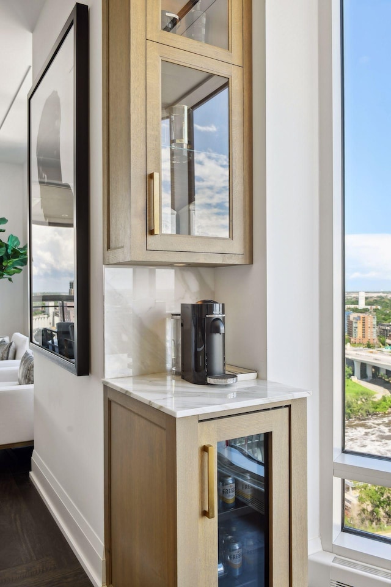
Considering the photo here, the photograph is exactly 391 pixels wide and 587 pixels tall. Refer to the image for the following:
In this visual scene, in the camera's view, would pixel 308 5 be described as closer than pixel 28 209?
Yes

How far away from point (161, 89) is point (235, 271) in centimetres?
74

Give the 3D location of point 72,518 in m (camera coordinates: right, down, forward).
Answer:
(-0.59, 1.09, 2.17)

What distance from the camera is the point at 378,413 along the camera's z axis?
1.76 metres

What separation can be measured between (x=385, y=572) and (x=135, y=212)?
62.4 inches

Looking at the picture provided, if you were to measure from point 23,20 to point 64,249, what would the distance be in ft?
5.56

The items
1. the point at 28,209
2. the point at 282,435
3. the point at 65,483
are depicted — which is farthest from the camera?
the point at 28,209

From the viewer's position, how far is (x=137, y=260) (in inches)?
60.6

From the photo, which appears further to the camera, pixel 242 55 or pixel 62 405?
pixel 62 405

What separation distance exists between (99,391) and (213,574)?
820 mm

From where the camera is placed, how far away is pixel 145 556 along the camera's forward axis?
1448mm

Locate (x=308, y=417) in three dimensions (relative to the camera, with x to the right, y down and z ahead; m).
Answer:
(0.46, 0.50, 1.83)

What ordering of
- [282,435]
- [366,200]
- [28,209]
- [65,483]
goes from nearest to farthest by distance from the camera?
[282,435], [366,200], [65,483], [28,209]

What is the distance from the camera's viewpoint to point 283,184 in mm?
1759

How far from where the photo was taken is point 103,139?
179 centimetres

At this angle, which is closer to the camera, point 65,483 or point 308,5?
point 308,5

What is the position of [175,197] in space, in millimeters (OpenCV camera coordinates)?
(-72, -337, 1576)

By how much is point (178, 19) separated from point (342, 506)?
198 cm

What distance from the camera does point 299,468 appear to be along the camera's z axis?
1.52 metres

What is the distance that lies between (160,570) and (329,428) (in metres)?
0.86

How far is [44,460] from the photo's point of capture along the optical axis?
276cm

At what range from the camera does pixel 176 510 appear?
49.4 inches

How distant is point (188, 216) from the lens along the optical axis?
1.60 m
